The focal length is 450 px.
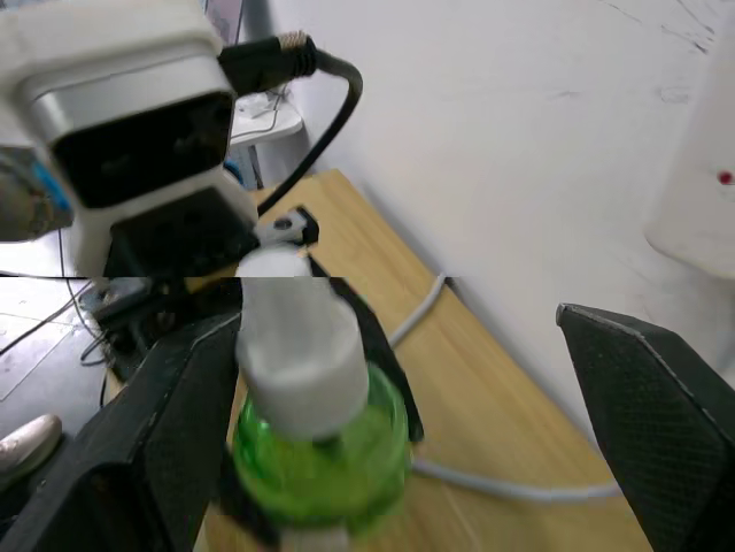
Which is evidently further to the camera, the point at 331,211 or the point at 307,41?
the point at 331,211

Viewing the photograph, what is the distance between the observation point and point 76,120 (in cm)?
8.9

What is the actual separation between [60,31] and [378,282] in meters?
0.399

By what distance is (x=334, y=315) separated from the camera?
91 millimetres

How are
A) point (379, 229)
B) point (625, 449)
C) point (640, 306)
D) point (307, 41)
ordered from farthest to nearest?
point (379, 229), point (640, 306), point (307, 41), point (625, 449)

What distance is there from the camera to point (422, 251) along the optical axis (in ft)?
1.947

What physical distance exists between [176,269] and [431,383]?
27.8 cm

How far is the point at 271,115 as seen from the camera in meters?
0.898

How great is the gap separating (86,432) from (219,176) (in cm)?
9.3

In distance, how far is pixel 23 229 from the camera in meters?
0.265

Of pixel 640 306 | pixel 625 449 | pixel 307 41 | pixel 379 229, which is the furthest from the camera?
pixel 379 229

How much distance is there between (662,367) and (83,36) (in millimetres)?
121

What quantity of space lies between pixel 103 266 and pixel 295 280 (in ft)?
0.301

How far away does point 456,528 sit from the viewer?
286 millimetres

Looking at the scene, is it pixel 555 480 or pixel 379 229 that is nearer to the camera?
pixel 555 480

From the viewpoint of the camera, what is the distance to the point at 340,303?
9.7 centimetres

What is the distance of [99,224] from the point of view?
12.7cm

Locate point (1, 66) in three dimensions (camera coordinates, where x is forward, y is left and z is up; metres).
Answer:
(0.084, 0.070, 0.040)

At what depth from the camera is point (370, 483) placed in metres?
0.104

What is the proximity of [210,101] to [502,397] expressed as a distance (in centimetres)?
32.3

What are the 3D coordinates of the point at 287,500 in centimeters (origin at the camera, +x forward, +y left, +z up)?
(10.1, 1.8, -5.1)

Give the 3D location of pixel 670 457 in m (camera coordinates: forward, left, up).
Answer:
(0.067, -0.046, -0.027)

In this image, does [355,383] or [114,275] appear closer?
[355,383]
